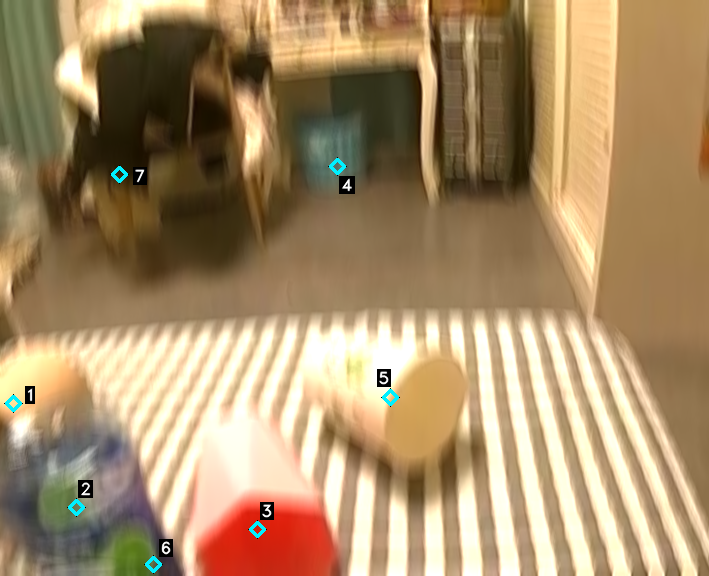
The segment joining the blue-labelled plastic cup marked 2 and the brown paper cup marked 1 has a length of 0.14 m.
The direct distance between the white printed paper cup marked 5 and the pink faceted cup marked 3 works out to 0.10 m.
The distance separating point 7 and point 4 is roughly 1.08 m.
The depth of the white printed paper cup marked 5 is 0.30 m.
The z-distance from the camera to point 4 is 2.62 m.
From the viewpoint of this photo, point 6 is 0.23 m away.
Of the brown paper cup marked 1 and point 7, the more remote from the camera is point 7.
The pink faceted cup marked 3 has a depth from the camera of 0.24 m.
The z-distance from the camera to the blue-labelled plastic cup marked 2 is 0.20 m.
